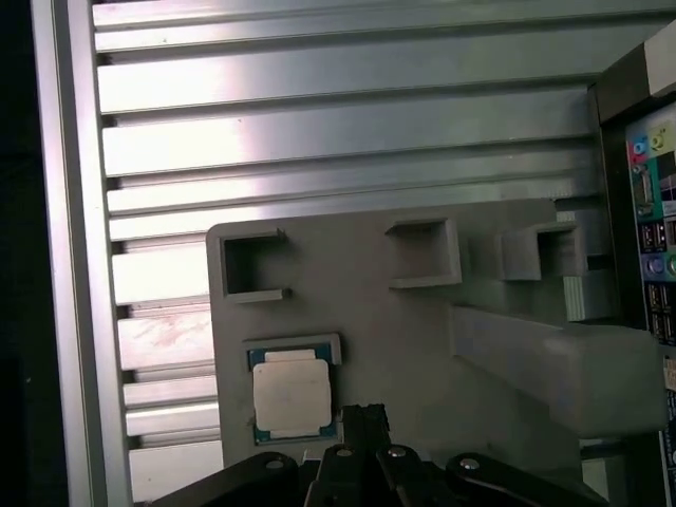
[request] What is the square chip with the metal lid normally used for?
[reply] It is normally used as a computer's processor to carry out instructions and calculations.
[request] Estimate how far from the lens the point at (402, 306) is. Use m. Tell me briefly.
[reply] Looks like 0.255 meters.
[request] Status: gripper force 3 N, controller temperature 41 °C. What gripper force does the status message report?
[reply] 3 N
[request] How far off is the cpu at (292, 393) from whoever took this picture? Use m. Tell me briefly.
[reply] Depth: 0.236 meters.
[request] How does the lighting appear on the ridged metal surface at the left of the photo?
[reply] The light reflects strongly there, producing bright, overexposed areas.
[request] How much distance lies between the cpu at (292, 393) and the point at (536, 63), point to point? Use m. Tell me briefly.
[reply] approx 0.258 meters
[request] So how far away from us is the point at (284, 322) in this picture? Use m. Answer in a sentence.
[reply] It's roughly 0.253 meters from the lens.
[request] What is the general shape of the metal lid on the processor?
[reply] Roughly square with rounded corners
